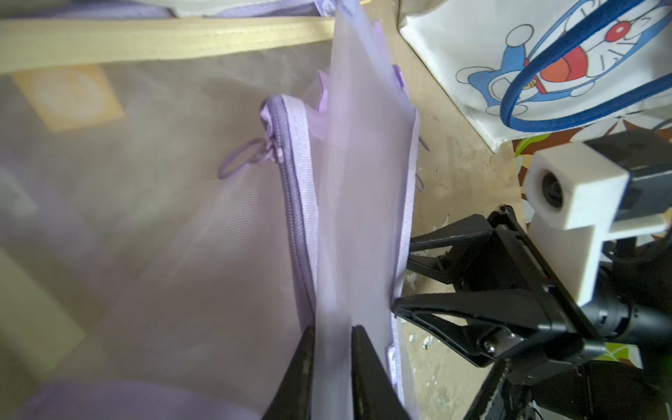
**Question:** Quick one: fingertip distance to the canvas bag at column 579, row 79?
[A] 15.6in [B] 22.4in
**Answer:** [A] 15.6in

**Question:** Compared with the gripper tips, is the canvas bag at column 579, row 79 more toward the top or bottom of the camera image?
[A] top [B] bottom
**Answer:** [A] top

